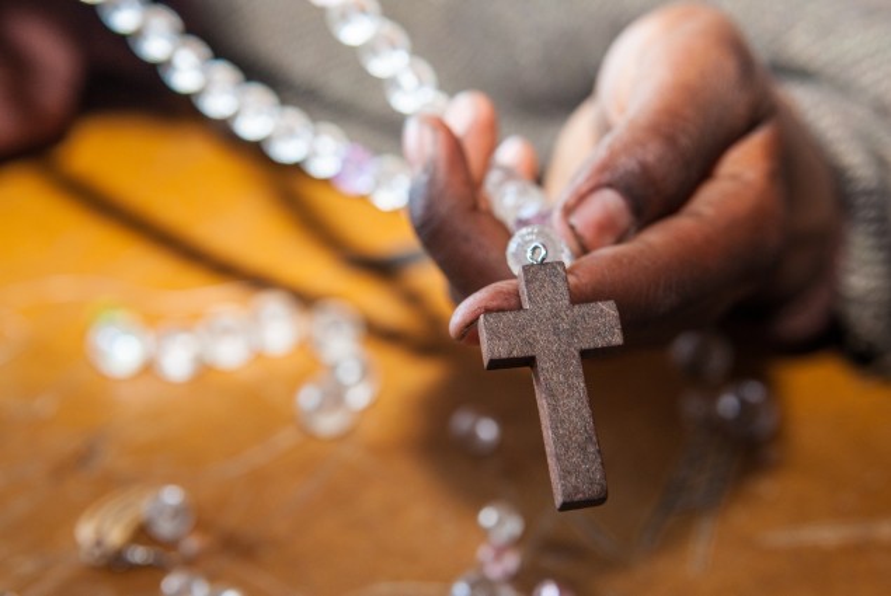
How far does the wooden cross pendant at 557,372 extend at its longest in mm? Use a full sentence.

The physical length of the wooden cross pendant at 557,372 comes to roughly 39 mm.

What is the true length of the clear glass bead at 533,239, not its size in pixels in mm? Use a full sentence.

Physically, the clear glass bead at 533,239 is about 10 mm in length.

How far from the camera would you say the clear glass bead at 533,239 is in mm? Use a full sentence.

The camera sees the clear glass bead at 533,239 at a depth of 251 mm.

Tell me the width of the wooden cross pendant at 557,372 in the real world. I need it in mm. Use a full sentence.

The real-world width of the wooden cross pendant at 557,372 is close to 21 mm.

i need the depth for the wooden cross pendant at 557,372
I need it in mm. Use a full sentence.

The wooden cross pendant at 557,372 is at a depth of 239 mm.

